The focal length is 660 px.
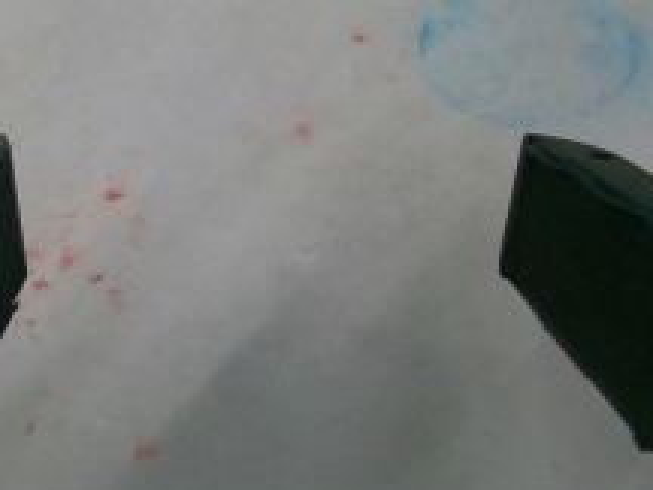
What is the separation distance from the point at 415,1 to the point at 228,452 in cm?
11.3

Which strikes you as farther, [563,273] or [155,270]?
[155,270]

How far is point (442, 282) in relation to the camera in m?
0.13

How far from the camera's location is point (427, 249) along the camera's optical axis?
0.432ft

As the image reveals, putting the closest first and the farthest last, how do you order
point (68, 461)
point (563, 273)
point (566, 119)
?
point (563, 273) < point (68, 461) < point (566, 119)

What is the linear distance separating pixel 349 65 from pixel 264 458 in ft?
0.30

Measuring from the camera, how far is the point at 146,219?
0.14 m

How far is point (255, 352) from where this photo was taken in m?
0.13

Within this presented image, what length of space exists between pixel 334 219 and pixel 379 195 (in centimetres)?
1.1

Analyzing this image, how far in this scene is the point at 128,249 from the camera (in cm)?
13.9

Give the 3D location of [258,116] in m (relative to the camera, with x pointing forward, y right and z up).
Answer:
(0.152, -0.016, 0.030)

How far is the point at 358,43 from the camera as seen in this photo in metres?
0.16

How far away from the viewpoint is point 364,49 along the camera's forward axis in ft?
0.52

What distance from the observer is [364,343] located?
0.12 m

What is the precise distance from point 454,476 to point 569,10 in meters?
0.10

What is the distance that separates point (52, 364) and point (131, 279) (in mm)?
23

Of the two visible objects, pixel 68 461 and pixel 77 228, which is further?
pixel 77 228

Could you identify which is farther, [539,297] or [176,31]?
[176,31]

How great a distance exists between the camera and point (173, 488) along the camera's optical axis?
11.5 cm

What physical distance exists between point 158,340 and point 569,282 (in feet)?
0.25

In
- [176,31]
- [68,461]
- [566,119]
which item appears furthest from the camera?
[176,31]

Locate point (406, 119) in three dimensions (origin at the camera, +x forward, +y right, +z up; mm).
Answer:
(146, 17, 27)

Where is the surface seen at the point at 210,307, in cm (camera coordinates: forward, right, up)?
(13.1, -2.4, -1.2)
